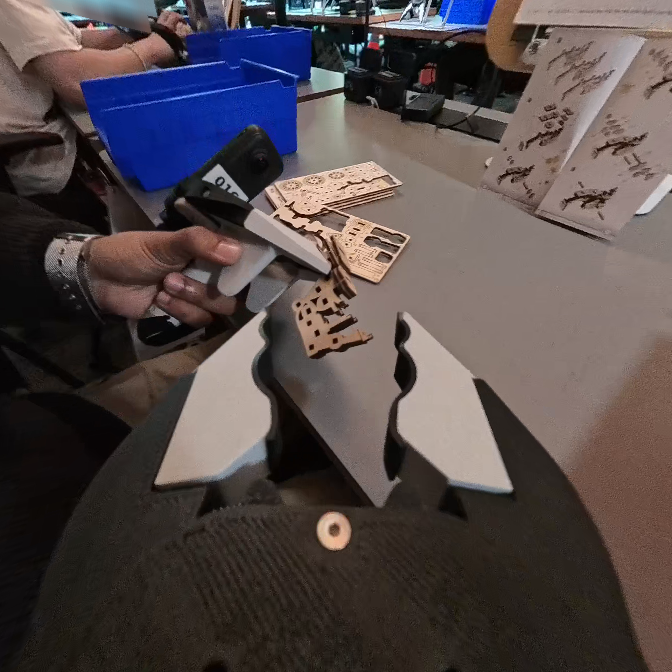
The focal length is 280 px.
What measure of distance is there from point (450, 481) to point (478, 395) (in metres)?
0.031

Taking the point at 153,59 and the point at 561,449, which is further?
the point at 153,59

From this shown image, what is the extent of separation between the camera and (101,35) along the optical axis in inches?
30.02

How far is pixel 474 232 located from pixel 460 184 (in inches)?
5.10

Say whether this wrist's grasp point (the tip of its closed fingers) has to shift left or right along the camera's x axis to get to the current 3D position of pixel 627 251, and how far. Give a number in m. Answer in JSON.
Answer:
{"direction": "right", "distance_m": 0.326}

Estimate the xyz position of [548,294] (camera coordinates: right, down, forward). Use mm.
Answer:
(209, -41, 277)

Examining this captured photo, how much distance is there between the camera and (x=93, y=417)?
0.764 feet

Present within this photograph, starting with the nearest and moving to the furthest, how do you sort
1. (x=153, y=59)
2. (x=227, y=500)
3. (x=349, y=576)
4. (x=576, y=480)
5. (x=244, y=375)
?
1. (x=349, y=576)
2. (x=227, y=500)
3. (x=244, y=375)
4. (x=576, y=480)
5. (x=153, y=59)

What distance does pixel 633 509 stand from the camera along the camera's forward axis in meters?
0.166

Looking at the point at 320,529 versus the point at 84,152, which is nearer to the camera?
the point at 320,529

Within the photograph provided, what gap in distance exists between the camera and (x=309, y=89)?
777mm

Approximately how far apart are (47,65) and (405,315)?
103.5 cm

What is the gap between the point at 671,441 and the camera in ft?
0.619

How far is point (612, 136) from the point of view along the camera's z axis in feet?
0.988

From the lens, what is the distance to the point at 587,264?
0.303 metres

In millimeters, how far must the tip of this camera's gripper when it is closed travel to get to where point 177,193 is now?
176

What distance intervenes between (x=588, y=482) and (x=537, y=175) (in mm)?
360

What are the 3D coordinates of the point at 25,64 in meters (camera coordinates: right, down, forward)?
(-0.699, -0.610, 0.635)

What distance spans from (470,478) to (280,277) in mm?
181

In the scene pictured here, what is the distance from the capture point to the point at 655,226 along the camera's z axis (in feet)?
1.130

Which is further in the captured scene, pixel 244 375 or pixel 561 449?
pixel 561 449

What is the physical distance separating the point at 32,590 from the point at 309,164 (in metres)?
0.549

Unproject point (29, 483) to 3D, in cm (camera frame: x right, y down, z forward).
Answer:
(-16.5, 8.0, 15.2)

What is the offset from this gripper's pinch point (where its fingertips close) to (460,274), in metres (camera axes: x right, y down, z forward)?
(0.131, -0.050, 0.145)

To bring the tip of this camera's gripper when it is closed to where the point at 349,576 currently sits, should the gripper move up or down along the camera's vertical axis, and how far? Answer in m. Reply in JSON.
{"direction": "down", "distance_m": 0.052}

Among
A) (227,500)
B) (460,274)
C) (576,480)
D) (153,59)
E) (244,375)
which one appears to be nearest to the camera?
(227,500)

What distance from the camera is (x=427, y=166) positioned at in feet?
1.530
